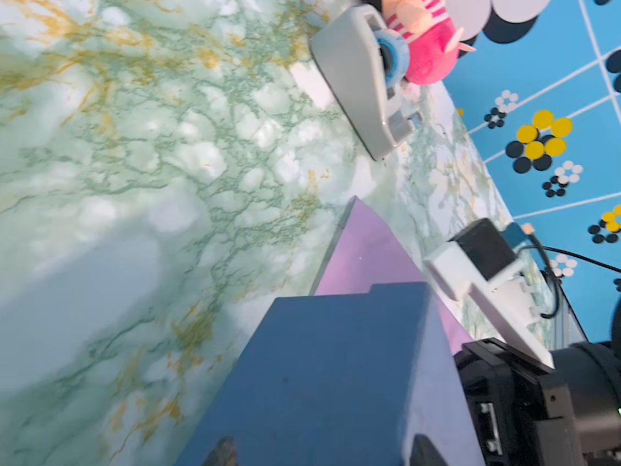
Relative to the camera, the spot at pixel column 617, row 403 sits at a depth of 7.9 in.
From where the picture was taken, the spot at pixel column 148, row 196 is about 7.4 in away.
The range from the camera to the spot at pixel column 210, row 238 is 8.1 in.
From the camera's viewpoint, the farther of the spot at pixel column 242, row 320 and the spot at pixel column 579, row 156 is the spot at pixel column 579, row 156.
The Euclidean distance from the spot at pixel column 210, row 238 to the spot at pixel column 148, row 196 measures 1.5 in.
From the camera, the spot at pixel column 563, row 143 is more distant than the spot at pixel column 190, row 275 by 14.8 in.
